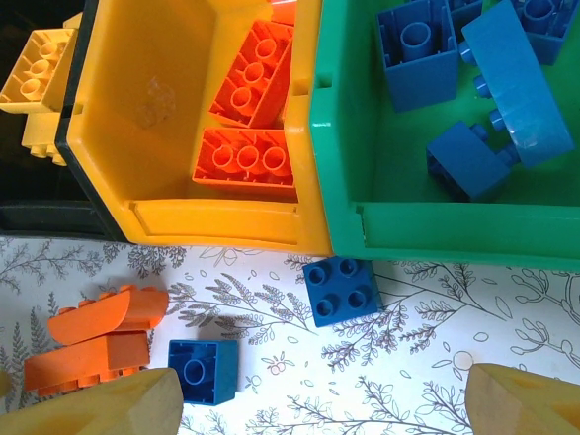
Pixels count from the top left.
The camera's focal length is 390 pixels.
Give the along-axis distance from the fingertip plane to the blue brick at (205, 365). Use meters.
about 0.083 m
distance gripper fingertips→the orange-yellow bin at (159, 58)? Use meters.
about 0.208 m
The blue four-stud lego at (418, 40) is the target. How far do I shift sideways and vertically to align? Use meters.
right by 0.046 m, up by 0.079 m
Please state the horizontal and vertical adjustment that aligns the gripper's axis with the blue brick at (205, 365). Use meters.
left by 0.060 m, down by 0.073 m
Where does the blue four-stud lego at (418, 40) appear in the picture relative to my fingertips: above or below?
above
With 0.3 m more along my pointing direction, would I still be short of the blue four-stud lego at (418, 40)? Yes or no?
no
